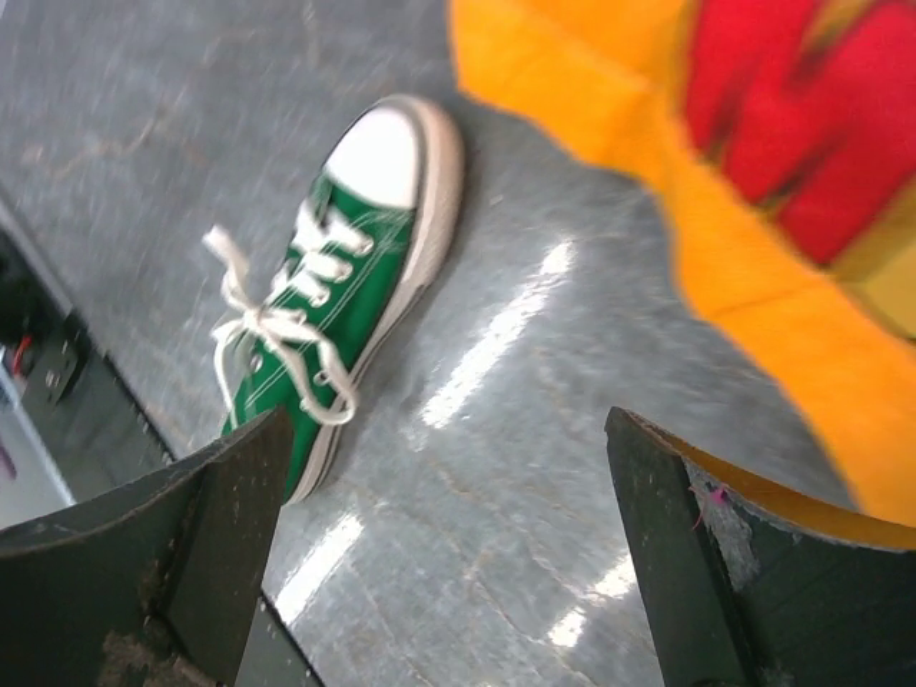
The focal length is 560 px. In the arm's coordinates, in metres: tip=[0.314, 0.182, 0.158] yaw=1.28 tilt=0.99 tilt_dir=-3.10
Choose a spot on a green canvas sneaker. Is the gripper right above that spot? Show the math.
Green canvas sneaker: at (369, 242)
Where the gripper would land: (584, 396)
Offset right in the picture ≈ -0.097 m
Offset up in the picture ≈ 0.079 m
Picture right, in the arm's axes = (cos(yaw), sin(yaw)) = (cos(1.28), sin(1.28)) = (0.287, 0.958)
Picture up, in the arm's axes = (-sin(yaw), cos(yaw)) = (-0.958, 0.287)
Move = offset right × picture right + offset up × picture up = -0.097 × (0.287, 0.958) + 0.079 × (-0.958, 0.287) = (-0.104, -0.070) m
Target = tip + move = (0.314, 0.182) + (-0.104, -0.070) = (0.210, 0.112) m
Length of the move = √((-0.104)² + (-0.070)²) = 0.125 m
Lined up (within 0.02 m)? 0.125 ≥ 0.02, so no
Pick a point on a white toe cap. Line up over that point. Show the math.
White toe cap: at (374, 161)
Where the gripper would land: (584, 396)
Offset right in the picture ≈ -0.099 m
Offset up in the picture ≈ 0.124 m
Picture right, in the arm's axes = (cos(yaw), sin(yaw)) = (cos(1.28), sin(1.28)) = (0.287, 0.958)
Picture up, in the arm's axes = (-sin(yaw), cos(yaw)) = (-0.958, 0.287)
Move = offset right × picture right + offset up × picture up = -0.099 × (0.287, 0.958) + 0.124 × (-0.958, 0.287) = (-0.147, -0.059) m
Target = tip + move = (0.314, 0.182) + (-0.147, -0.059) = (0.167, 0.123) m
Length of the move = √((-0.147)² + (-0.059)²) = 0.158 m
Lined up already (within 0.02 m)? 0.158 ≥ 0.02, so no
